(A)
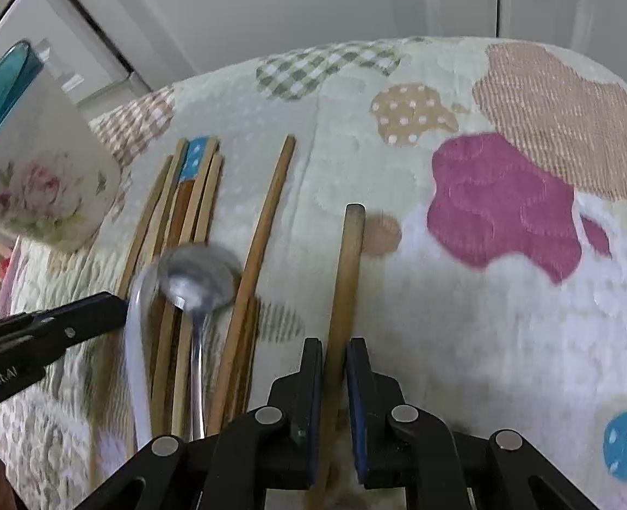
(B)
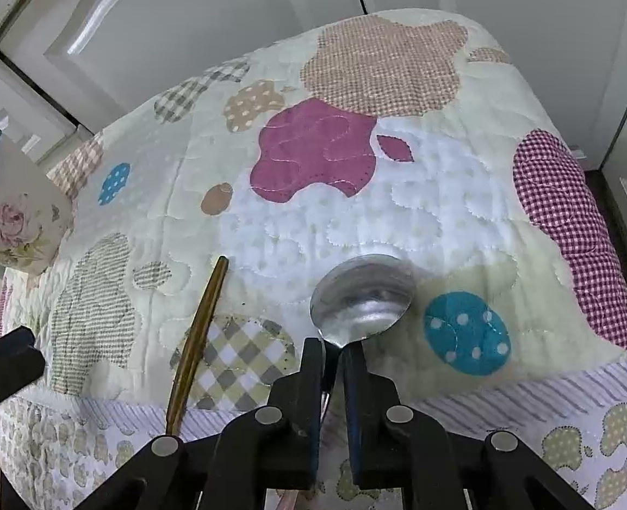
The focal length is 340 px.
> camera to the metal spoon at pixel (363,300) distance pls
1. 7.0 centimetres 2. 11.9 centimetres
2
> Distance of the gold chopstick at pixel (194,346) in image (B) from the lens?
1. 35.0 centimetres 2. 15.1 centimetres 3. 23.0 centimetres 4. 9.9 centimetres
2
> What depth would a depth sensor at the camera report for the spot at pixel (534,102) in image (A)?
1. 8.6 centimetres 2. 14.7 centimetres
2
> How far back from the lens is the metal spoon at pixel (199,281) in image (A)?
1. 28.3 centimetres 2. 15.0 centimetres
2
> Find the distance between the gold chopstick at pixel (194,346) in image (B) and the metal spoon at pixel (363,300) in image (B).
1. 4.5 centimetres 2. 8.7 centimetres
2
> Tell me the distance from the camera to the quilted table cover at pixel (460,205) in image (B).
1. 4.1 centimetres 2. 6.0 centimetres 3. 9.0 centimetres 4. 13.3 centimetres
4
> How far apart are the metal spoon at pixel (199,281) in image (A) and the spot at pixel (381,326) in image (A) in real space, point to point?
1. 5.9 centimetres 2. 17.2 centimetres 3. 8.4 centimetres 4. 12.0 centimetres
3
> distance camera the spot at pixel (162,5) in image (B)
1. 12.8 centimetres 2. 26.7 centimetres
2
